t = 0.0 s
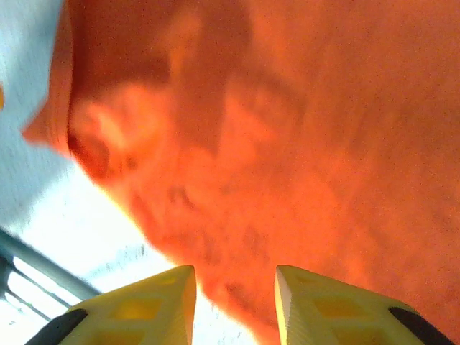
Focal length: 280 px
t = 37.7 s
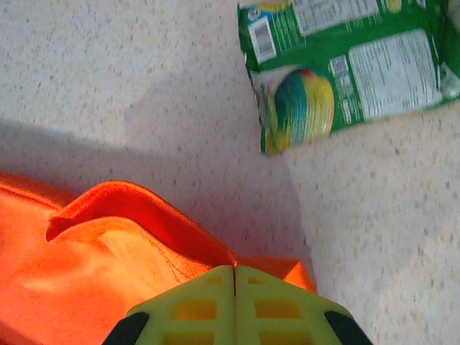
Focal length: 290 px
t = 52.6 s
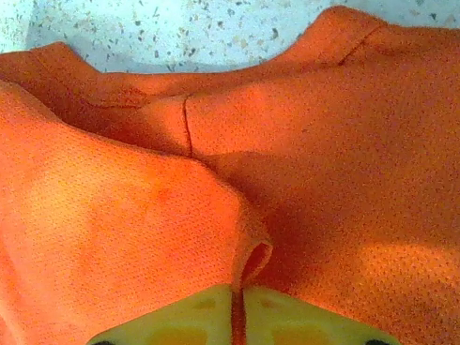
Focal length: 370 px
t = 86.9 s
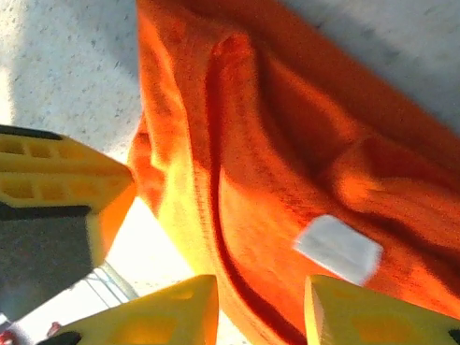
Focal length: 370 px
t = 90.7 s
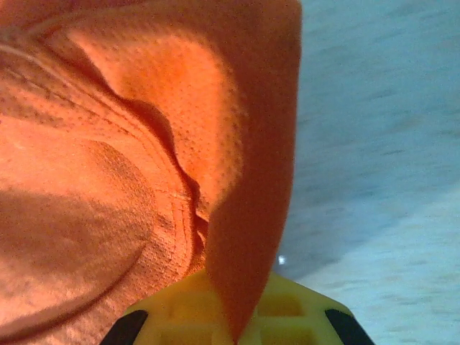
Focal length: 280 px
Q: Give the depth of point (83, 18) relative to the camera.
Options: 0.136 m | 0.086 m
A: 0.086 m
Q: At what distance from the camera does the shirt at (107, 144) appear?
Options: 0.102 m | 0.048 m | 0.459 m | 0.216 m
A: 0.102 m
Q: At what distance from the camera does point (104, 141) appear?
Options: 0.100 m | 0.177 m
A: 0.100 m
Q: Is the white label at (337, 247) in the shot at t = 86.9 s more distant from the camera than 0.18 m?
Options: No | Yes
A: No
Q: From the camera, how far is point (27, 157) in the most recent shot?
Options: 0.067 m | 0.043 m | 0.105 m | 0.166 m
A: 0.105 m
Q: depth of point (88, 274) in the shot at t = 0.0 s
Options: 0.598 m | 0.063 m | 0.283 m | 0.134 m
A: 0.283 m
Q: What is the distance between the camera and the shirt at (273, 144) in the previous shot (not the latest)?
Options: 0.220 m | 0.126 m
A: 0.126 m
